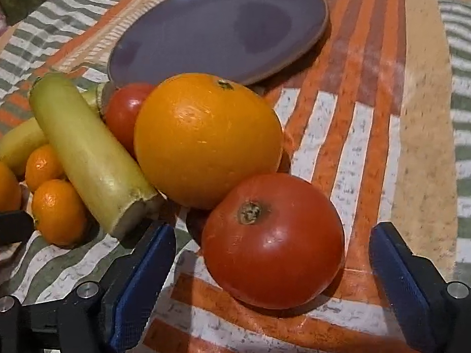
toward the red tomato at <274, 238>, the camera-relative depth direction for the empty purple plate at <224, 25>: closer
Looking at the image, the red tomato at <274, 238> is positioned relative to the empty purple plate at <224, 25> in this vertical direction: down.
